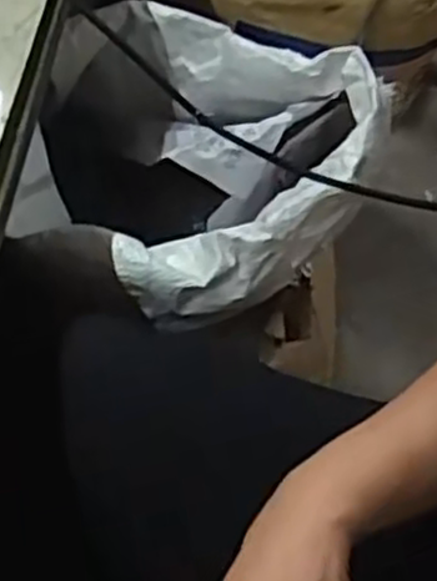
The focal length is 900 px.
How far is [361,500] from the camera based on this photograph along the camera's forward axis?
412 mm

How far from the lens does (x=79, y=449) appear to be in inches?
23.84

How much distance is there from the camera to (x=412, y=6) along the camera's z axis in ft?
2.978

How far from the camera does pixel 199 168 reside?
705 mm

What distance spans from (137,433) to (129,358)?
0.167 feet

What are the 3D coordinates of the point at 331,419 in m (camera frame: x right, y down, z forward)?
(0.075, 0.083, 0.614)

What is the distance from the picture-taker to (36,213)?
75.6cm

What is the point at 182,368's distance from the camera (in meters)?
0.604

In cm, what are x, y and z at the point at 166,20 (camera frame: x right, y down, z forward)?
(-4.5, -23.2, 75.6)

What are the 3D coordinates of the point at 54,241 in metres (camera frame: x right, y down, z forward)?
(-0.117, -0.036, 0.652)

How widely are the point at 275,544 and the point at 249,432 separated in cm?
20.4

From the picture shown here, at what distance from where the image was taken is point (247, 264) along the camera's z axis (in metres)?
0.641

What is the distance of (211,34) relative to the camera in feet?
2.437

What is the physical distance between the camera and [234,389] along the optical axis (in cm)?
60.7

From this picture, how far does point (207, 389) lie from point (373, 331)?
769mm
